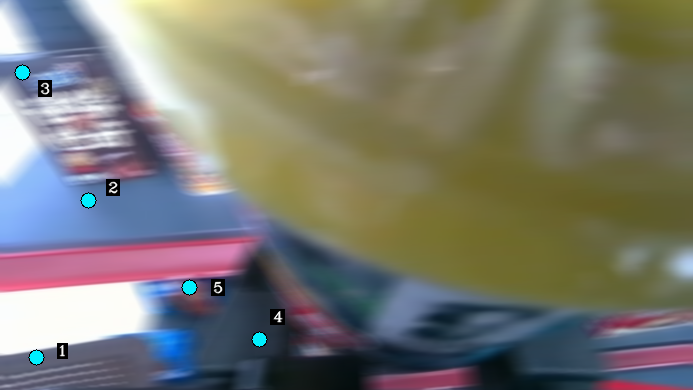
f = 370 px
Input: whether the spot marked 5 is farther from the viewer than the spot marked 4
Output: Yes
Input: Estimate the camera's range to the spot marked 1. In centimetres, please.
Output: Approximately 33.4 cm
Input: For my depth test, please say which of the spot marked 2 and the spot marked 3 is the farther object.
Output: The spot marked 2
